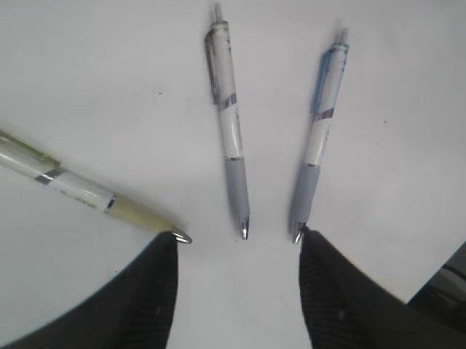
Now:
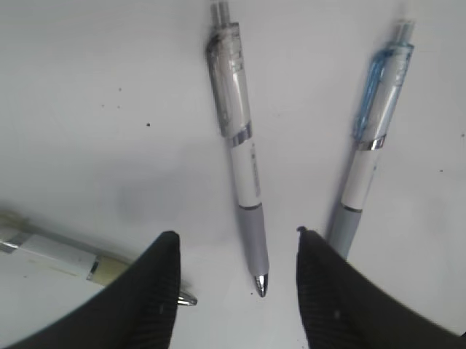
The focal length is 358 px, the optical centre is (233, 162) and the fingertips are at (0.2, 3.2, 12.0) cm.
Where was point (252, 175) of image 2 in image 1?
[236, 132]
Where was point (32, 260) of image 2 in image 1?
[63, 191]
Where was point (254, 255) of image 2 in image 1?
[237, 199]
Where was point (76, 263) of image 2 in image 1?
[97, 197]
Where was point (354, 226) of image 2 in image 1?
[316, 178]
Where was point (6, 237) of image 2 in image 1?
[43, 170]
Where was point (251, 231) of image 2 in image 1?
[236, 178]
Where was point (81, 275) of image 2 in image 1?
[99, 207]
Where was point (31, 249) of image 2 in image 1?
[62, 182]
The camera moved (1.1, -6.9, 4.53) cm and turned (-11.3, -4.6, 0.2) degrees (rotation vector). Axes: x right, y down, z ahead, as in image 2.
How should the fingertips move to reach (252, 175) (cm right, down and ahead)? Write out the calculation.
Match in image 1: (236, 132)
Lens distortion: small
Corrected for the turn = (236, 132) rotated by (11.3, 4.6, -0.2) degrees = (265, 58)
Shift in y = 58 − 175 = -117 px
Pixels from centre = 58 − 162 = -104 px
Depth = (focal length × move down − pixels from centre × move ahead) ÷ shift = (358 × (-6.9) − (-104) × 4.53) ÷ (-117) = (-2470.2 − (-471.12)) ÷ (-117) = -1999.08 ÷ (-117) = 17.1 cm
Right of the camera = (x − centre x) × depth ÷ focal length = (252 − 233) × 17.1 ÷ 358 = 0.9 cm
Down from the camera = (y − centre y) × depth ÷ focal length = (175 − 162) × 17.1 ÷ 358 = 0.6 cm
Offset = (right, down, depth) − fingertips = (0.9, 0.6, 17.1) − (0.2, 3.2, 12.0) = (0.7, -2.6, 5.1) cm
Would closing now pinch that exact spot? no
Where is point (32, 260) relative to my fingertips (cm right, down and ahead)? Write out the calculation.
Match in image 1: (63, 191)
Lens distortion: small
Corrected for the turn = (63, 191) rotated by (11.3, 4.6, -0.2) degrees = (97, 121)
Shift in y = 121 − 260 = -139 px
Pixels from centre = 121 − 162 = -41 px
Depth = (focal length × move down − pixels from centre × move ahead) ÷ shift = (358 × (-6.9) − (-41) × 4.53) ÷ (-139) = (-2470.2 − (-185.73)) ÷ (-139) = -2284.47 ÷ (-139) = 16.4 cm
Right of the camera = (x − centre x) × depth ÷ focal length = (32 − 233) × 16.4 ÷ 358 = -9.2 cm
Down from the camera = (y − centre y) × depth ÷ focal length = (260 − 162) × 16.4 ÷ 358 = 4.5 cm
Offset = (right, down, depth) − fingertips = (-9.2, 4.5, 16.4) − (0.2, 3.2, 12.0) = (-9.4, 1.3, 4.4) cm
Would closing now pinch that exact spot? no
